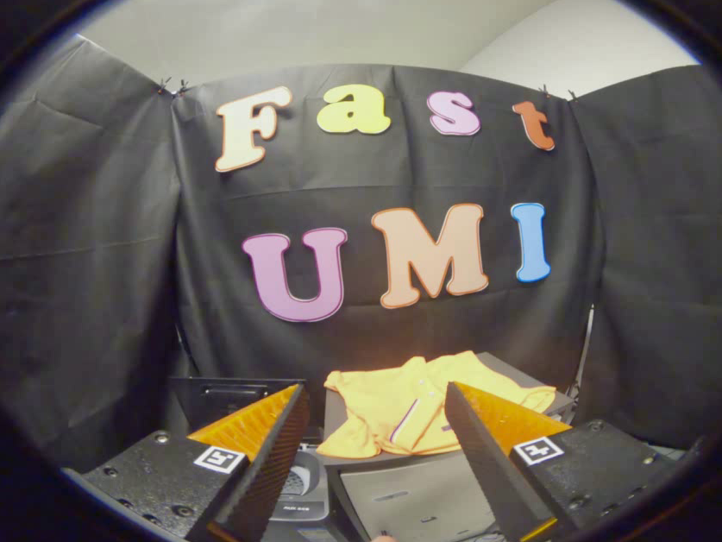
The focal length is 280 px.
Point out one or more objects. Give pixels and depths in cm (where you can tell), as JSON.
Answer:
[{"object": "washing machine", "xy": [303, 485]}, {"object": "yellow garment", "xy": [396, 409], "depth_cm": 34.2}, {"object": "dark raised panel", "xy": [225, 394], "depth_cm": 47.7}]

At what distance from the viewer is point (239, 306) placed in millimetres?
713

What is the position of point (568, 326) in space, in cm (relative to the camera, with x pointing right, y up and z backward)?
(77.1, -24.0, -82.9)

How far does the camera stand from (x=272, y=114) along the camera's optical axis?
0.669 metres

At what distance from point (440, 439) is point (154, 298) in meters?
0.705

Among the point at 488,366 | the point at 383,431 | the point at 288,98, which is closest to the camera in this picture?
the point at 383,431

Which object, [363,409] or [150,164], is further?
[150,164]

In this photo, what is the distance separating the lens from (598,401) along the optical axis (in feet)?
2.462

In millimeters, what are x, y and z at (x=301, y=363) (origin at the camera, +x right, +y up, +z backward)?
(-169, -295, -738)

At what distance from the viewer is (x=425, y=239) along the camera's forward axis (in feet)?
2.415

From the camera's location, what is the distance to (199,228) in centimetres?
66.8

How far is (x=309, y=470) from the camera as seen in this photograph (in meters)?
0.500

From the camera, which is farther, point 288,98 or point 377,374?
point 288,98

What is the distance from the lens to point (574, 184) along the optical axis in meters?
0.794

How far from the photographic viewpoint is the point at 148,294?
55.6cm

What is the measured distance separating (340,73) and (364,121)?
24.2cm

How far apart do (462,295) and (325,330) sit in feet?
1.309

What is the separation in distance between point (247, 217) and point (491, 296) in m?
0.735
